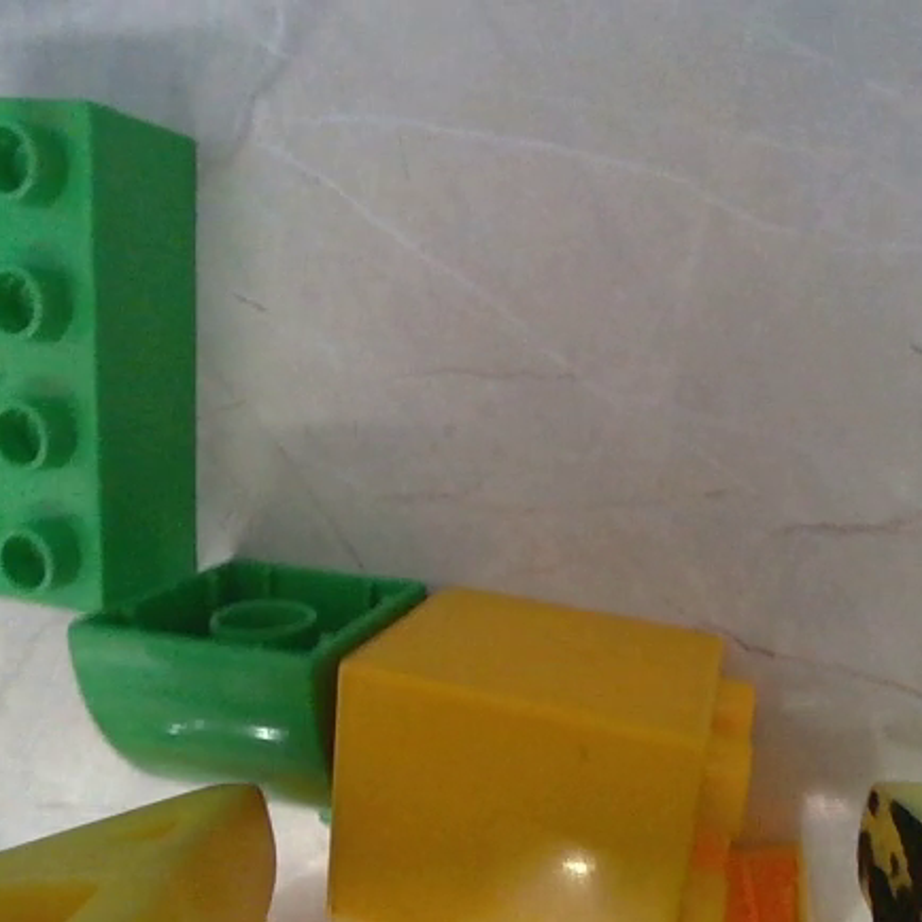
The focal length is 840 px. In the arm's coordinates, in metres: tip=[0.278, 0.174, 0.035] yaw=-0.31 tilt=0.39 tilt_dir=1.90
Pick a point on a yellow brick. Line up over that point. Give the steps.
Yellow brick: pixel (519, 784)
Going straight down, the gripper lands at: (564, 827)
Offset right in the picture ≈ -0.003 m
Offset up in the picture ≈ 0.009 m
Picture right, in the arm's axes = (cos(yaw), sin(yaw)) = (cos(-0.31), sin(-0.31)) = (0.952, -0.305)
Picture up, in the arm's axes = (-sin(yaw), cos(yaw)) = (0.305, 0.952)
Move = offset right · picture right + offset up · picture up = -0.003 · (0.952, -0.305) + 0.009 · (0.305, 0.952) = (0.000, 0.009) m
Goal = tip + move = (0.278, 0.174) + (0.000, 0.009) = (0.278, 0.183) m
Distance to move = √(0.000² + 0.009²) = 0.009 m
Already lined up (within 0.02 m)? 0.009 < 0.02, so yes
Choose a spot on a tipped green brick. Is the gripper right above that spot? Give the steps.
Tipped green brick: pixel (234, 670)
Going straight down, the gripper lands at: (564, 827)
Offset right in the picture ≈ -0.036 m
Offset up in the picture ≈ 0.019 m
Picture right, in the arm's axes = (cos(yaw), sin(yaw)) = (cos(-0.31), sin(-0.31)) = (0.952, -0.305)
Picture up, in the arm's axes = (-sin(yaw), cos(yaw)) = (0.305, 0.952)
Move = offset right · picture right + offset up · picture up = -0.036 · (0.952, -0.305) + 0.019 · (0.305, 0.952) = (-0.028, 0.029) m
Goal = tip + move = (0.278, 0.174) + (-0.028, 0.029) = (0.250, 0.203) m
Distance to move = √((-0.028)² + 0.029²) = 0.040 m
Lined up (within 0.02 m)? 0.040 ≥ 0.02, so no
